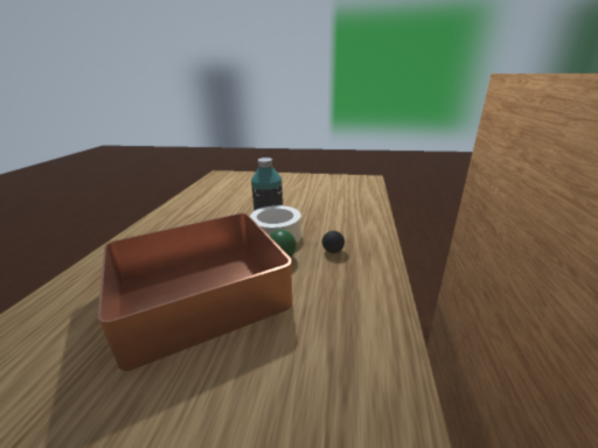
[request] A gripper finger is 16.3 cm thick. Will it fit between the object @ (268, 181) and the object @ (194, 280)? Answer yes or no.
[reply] No.
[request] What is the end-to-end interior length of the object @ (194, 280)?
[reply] 22.5 cm.
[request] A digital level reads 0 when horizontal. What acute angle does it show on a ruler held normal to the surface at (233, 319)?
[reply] 0 deg.
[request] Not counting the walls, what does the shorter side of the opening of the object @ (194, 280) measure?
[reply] 19.3 cm.
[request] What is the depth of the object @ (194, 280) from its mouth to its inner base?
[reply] 7.3 cm.
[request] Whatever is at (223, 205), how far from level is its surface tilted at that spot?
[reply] 0 deg.
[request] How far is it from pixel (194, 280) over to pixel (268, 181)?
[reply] 25.8 cm.
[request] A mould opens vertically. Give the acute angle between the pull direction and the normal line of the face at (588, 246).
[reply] 90 deg.
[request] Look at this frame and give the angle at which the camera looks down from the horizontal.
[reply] 26 deg.
